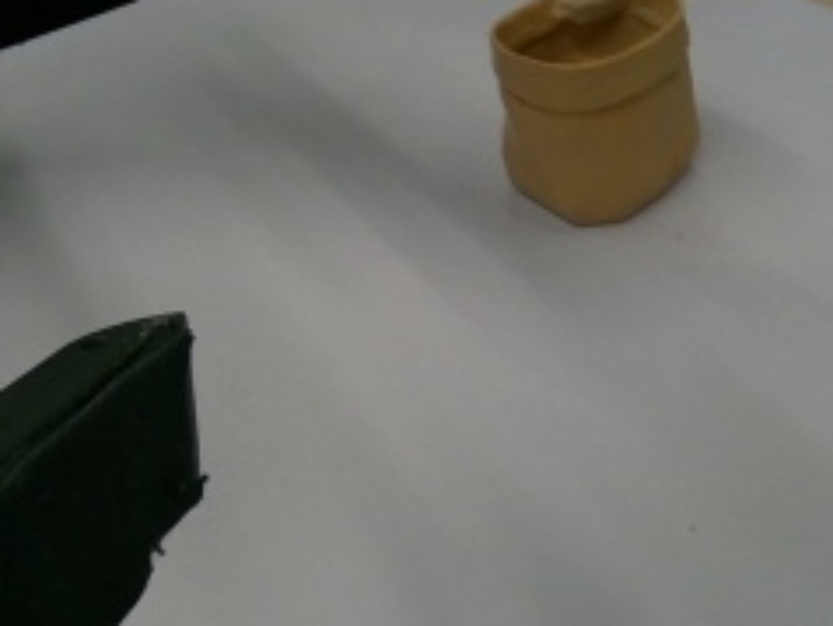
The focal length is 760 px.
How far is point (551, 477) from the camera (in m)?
0.242
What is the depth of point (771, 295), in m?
0.282
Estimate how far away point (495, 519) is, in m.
0.235
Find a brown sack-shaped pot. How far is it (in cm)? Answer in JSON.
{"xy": [596, 78], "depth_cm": 27.1}
